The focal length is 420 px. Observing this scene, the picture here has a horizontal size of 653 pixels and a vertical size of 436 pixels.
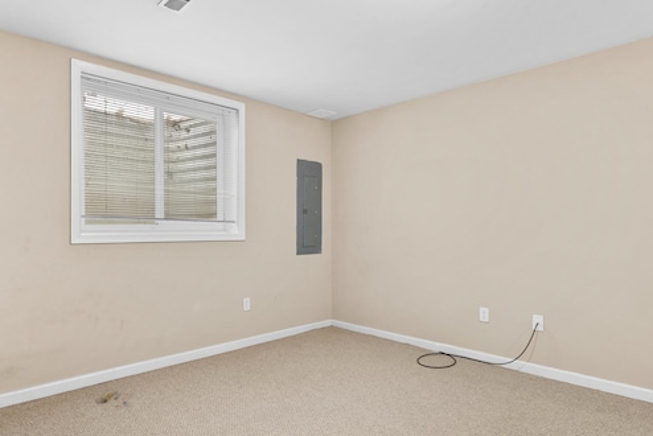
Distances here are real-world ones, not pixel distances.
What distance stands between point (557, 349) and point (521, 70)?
2.04 meters

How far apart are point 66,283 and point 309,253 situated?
224 cm

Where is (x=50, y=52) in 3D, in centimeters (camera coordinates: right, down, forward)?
(-176, -105, 266)

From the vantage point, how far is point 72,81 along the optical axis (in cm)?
275

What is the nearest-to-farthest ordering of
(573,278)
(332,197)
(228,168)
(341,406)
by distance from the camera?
(341,406)
(573,278)
(228,168)
(332,197)

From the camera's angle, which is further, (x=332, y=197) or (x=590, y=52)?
(x=332, y=197)

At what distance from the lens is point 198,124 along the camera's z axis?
3.55 meters

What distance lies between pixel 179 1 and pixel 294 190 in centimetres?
222

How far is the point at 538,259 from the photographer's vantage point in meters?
3.08

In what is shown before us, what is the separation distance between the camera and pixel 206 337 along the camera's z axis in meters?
3.44

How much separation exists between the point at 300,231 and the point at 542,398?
98.2 inches

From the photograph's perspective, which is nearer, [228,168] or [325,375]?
[325,375]

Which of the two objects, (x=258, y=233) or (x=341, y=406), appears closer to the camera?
(x=341, y=406)

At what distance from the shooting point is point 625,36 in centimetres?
263

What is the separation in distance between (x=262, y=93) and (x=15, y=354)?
2611 mm

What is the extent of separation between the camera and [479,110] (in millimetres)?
3434

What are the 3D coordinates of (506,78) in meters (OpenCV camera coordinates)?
(1.38, -1.07, 3.28)

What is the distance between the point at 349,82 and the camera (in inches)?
135

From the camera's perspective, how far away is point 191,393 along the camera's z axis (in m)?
2.65

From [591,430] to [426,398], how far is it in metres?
0.87

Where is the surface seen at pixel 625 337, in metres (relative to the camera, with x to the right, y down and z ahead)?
(1.90, 0.76, 2.68)

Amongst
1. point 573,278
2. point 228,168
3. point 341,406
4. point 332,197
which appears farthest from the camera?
point 332,197

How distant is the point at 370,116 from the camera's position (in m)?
4.22
